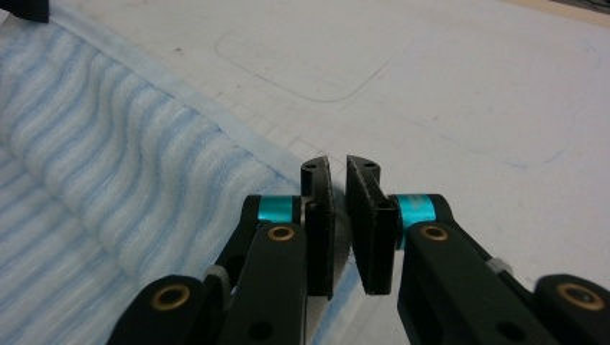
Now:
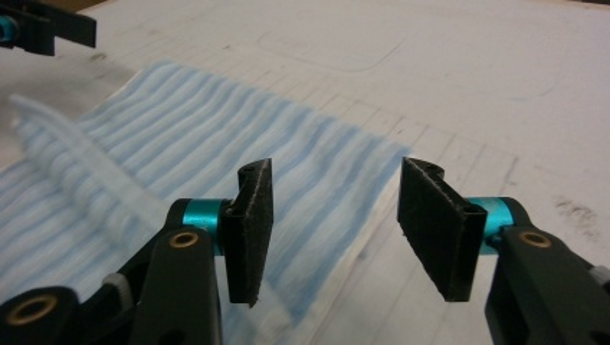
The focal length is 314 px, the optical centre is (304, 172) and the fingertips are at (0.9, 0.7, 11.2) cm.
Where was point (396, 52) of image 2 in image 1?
[379, 77]
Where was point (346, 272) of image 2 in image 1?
out of view
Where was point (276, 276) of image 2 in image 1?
out of view
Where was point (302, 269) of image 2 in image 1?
out of view
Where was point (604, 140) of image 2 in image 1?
out of view
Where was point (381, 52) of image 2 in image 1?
[362, 75]
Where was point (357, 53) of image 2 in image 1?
[332, 74]
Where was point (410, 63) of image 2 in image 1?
[394, 96]
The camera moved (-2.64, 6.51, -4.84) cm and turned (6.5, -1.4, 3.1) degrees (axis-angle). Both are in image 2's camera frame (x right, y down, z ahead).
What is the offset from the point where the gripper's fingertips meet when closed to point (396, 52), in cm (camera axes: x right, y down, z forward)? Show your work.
In image 1: (379, 77)
Lens distortion: small
With the camera's turn undone = (379, 77) rotated by (-6.5, 1.4, -3.1) degrees = (381, 110)
Disparity in y = 110 − 52 = 58 px
Pixels from centre = 110 − 172 = -62 px
Depth = (focal length × move down − pixels from centre × move ahead) ÷ disparity = (314 × 6.51 − (-62) × (-4.84)) ÷ 58 = (2044.14 − 300.08) ÷ 58 = 1744.06 ÷ 58 = 30.1 cm
Right of the camera = (x − centre x) × depth ÷ focal length = (396 − 304) × 30.1 ÷ 314 = 8.8 cm
Down from the camera = (y − centre y) × depth ÷ focal length = (52 − 172) × 30.1 ÷ 314 = -11.5 cm
From the fingertips = (right, down, depth) − fingertips = (8.8, -11.5, 30.1) − (0.9, 0.7, 11.2) = (7.9, -12.2, 18.9) cm
If I closed now, would that point be between the fingertips? no
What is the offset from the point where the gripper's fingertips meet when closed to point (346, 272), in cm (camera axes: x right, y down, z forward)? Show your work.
In image 1: out of view, so can't triangulate
Estimated depth ≈ 15.5 cm
Right of the camera = (x − centre x) × depth ÷ focal length = (346 − 304) × 15.5 ÷ 314 = 2.1 cm
Down from the camera = (y − centre y) × depth ÷ focal length = (272 − 172) × 15.5 ÷ 314 = 4.9 cm
From the fingertips = (right, down, depth) − fingertips = (2.1, 4.9, 15.5) − (0.9, 0.7, 11.2) = (1.2, 4.2, 4.3) cm
If I closed now, would that point be between the fingertips? no
